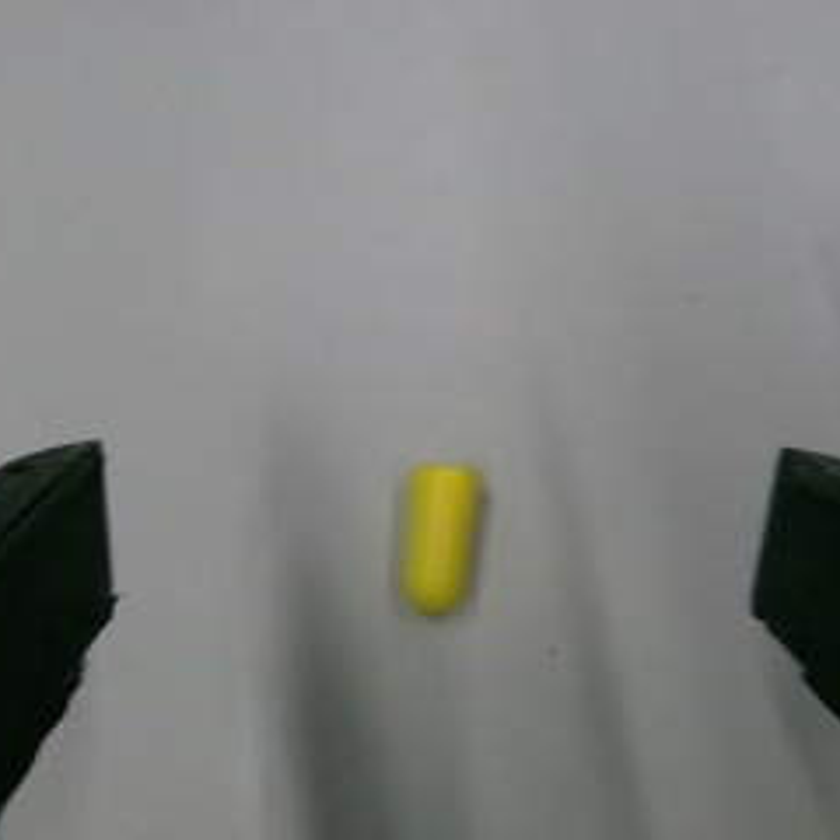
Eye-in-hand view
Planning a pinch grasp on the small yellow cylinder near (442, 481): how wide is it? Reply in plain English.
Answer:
1.1 centimetres
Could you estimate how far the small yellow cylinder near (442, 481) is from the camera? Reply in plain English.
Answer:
13.0 centimetres or so.
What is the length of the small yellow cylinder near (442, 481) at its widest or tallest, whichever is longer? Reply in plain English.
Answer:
My estimate is 2.5 centimetres.
